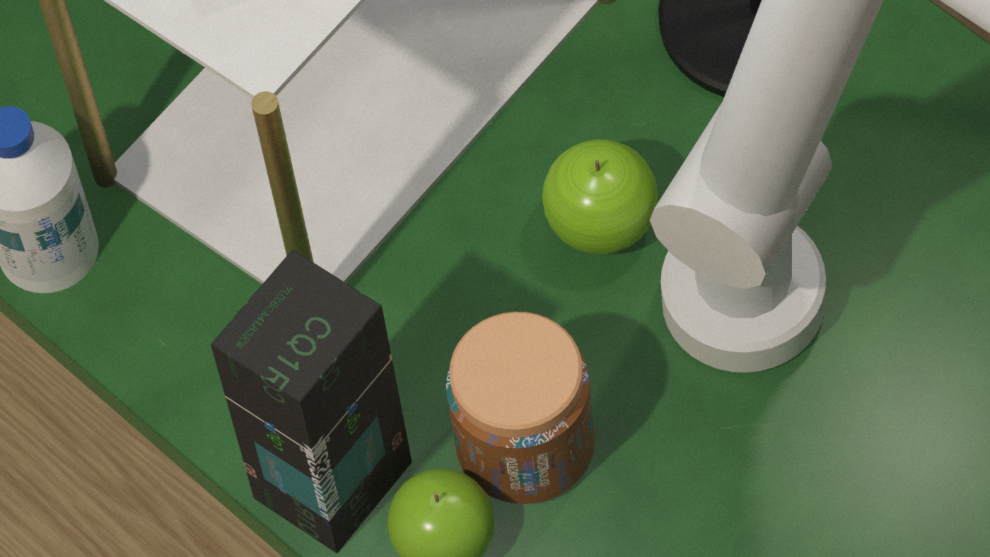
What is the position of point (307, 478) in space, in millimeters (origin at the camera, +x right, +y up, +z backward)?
(-112, -120, -2291)

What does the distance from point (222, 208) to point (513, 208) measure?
189mm

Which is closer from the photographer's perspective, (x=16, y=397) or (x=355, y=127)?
(x=355, y=127)

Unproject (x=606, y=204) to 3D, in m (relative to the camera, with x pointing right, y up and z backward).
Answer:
(0.070, 0.046, -2.406)

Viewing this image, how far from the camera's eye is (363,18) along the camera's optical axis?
255.3 cm

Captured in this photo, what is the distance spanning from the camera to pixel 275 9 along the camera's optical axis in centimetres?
225.1

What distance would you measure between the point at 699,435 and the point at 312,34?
369 mm

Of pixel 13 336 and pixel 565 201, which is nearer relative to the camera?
pixel 565 201

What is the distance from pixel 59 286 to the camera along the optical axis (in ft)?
8.101

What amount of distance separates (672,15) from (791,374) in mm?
272

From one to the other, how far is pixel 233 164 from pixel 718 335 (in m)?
0.349

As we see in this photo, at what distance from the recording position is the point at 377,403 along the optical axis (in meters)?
2.294

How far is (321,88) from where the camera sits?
2.529 m

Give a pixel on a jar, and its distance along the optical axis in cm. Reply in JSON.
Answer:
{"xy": [520, 408], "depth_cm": 229.4}

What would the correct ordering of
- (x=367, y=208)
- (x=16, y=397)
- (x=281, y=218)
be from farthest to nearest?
(x=16, y=397) → (x=367, y=208) → (x=281, y=218)

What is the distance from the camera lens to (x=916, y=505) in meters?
2.359

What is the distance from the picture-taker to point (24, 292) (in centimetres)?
247.5

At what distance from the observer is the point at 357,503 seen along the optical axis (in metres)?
2.353
